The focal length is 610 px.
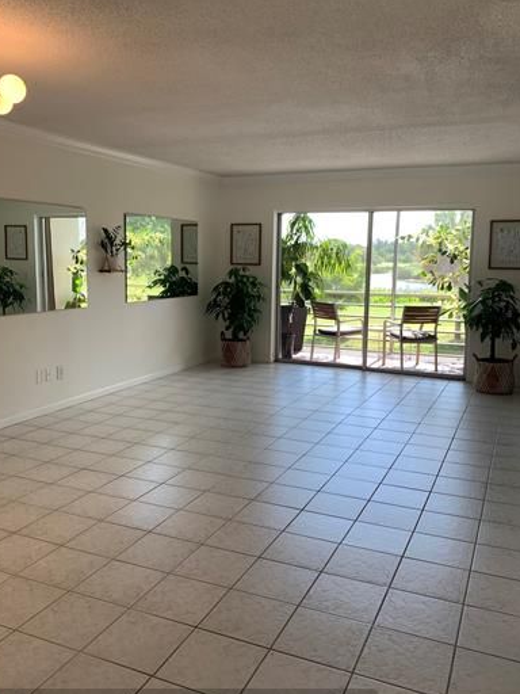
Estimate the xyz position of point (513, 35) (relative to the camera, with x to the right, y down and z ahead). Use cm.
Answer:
(111, -136, 268)

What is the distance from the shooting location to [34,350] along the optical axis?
500 cm

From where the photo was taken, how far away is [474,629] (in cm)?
229

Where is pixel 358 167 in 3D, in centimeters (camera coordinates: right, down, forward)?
(105, -193, 655)

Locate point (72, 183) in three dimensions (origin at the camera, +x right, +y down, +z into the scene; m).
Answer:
(-1.63, -1.42, 5.25)

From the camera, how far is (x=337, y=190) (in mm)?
7054

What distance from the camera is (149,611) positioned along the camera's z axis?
2350 millimetres

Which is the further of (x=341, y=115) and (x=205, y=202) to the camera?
(x=205, y=202)

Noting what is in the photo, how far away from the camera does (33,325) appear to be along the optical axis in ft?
16.3

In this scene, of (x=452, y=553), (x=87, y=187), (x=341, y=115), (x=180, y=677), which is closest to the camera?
(x=180, y=677)

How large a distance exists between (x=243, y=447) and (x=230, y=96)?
2.33m

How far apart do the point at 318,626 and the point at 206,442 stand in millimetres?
2265

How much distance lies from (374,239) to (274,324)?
161 centimetres

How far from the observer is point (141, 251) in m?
6.30

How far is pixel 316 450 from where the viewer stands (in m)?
4.30

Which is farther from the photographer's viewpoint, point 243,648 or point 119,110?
point 119,110

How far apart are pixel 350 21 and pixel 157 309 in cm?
454

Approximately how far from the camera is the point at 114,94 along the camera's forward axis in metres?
3.65

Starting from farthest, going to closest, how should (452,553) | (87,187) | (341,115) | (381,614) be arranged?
(87,187) → (341,115) → (452,553) → (381,614)

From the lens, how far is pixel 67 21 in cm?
251

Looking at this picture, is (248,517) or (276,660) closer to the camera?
(276,660)

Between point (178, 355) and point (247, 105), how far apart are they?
3778 millimetres

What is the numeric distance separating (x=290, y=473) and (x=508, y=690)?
1.97 metres
